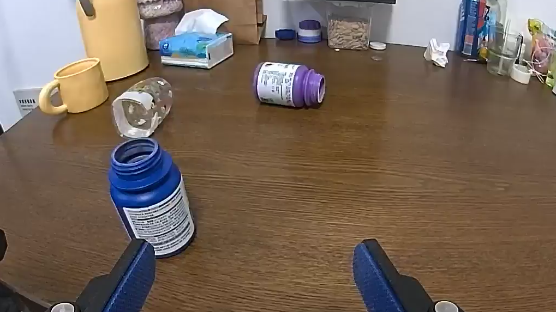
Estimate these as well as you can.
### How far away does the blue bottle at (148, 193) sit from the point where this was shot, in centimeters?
25 centimeters

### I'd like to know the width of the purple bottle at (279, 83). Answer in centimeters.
6 centimeters

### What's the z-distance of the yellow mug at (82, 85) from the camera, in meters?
0.54 meters

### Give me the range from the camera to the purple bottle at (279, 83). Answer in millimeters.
470 millimeters

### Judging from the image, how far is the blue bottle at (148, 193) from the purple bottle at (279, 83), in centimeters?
28 centimeters

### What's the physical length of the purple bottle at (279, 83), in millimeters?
104 millimeters

